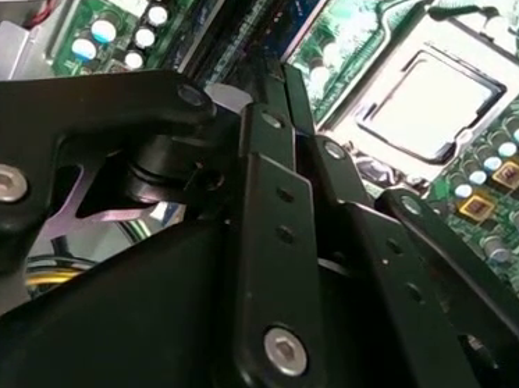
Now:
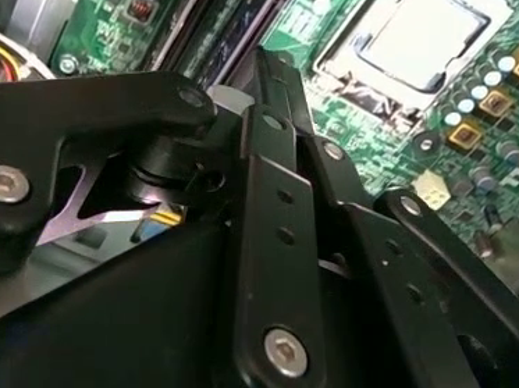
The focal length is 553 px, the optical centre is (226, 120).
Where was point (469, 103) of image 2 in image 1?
[481, 175]
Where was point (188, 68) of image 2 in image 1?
hidden
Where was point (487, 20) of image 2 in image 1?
[502, 88]
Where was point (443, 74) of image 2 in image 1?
[453, 144]
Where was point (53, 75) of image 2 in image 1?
hidden
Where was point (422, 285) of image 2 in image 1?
on the gripper
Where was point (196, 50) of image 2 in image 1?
hidden
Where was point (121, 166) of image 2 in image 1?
on the gripper
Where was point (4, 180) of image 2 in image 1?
on the gripper
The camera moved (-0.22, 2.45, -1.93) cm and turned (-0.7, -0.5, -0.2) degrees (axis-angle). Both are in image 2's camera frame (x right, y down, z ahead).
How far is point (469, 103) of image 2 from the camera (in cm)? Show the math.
Same point in image 1: (481, 175)
Lens distortion: small
Without the rotation = (481, 175) rotated by (0.7, 0.5, 0.2) degrees = (486, 169)
Disparity in y = 169 - 103 = 66 px
Pixels from centre = 169 - 120 = 49 px
Depth = (focal length * move down - pixels from centre * move ahead) / disparity = (553 * 2.45 - 49 * (-1.93)) / 66 = (1354.85 - (-94.57)) / 66 = 1449.42 / 66 = 22.0 cm
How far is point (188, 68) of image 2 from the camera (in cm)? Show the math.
Same point in image 1: hidden, so can't triangulate
Depth ~ 21.8 cm
